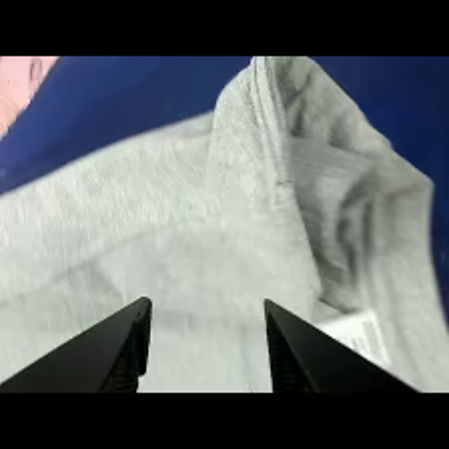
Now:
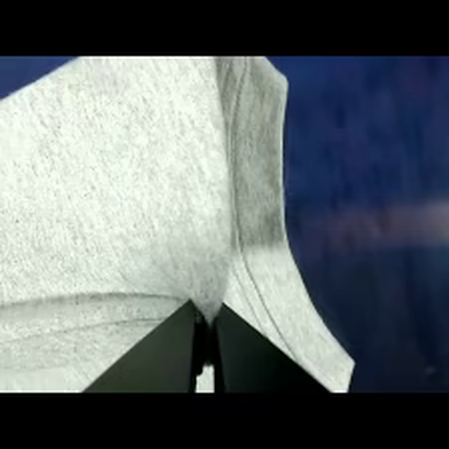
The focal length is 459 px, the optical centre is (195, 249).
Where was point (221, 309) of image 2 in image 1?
on the gripper
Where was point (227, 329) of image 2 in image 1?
on the gripper
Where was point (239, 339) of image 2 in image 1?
on the gripper
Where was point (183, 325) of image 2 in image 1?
on the gripper
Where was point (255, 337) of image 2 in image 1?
on the gripper
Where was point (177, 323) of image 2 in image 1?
on the gripper
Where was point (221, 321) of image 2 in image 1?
on the gripper
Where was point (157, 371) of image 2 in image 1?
on the gripper
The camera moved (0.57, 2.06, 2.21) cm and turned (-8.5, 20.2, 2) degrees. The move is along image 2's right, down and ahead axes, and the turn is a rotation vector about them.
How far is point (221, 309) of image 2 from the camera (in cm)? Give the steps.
Same point in image 1: it moves with the camera, so can't triangulate
Estimated depth ≈ 15.1 cm
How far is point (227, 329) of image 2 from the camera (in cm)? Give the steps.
Same point in image 1: it moves with the camera, so can't triangulate
Estimated depth ≈ 13.4 cm
